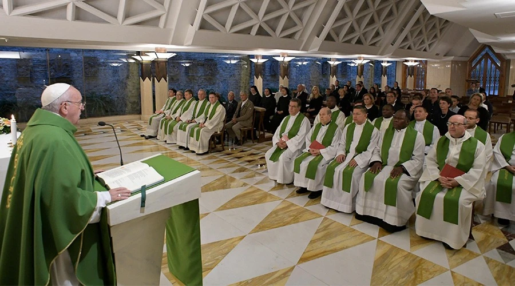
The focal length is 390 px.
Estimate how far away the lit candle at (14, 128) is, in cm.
450.0
